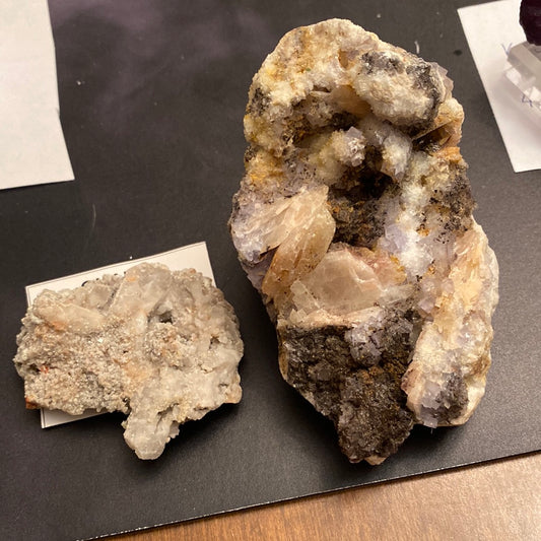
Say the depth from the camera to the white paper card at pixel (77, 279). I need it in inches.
Approximately 17.8 inches

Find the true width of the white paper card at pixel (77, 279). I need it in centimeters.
Approximately 6.1 centimeters

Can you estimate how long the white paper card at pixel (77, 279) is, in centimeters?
Approximately 9.8 centimeters

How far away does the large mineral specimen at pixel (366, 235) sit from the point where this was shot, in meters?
Approximately 0.380 meters

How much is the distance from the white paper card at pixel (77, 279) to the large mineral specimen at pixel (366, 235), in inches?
Approximately 5.5 inches

